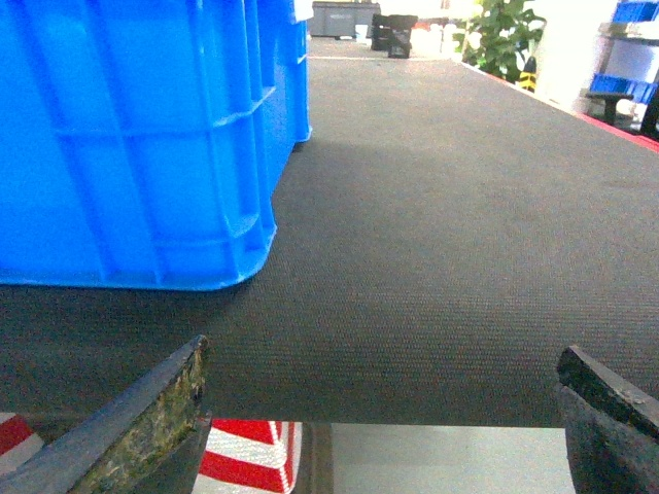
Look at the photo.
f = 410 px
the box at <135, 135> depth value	176 millimeters.
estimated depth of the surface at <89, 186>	196 millimeters.
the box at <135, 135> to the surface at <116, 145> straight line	14 millimeters.
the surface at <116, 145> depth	183 millimeters.
